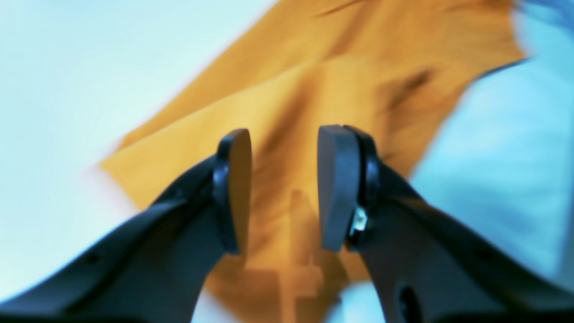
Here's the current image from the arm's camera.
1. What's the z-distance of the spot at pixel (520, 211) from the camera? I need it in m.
0.227
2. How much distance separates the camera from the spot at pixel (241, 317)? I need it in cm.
17.8
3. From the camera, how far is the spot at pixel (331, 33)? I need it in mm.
253
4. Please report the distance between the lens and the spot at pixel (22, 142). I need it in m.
0.179
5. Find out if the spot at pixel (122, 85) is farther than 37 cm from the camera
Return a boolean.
false
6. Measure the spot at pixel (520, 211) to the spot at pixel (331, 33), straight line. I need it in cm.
20.8
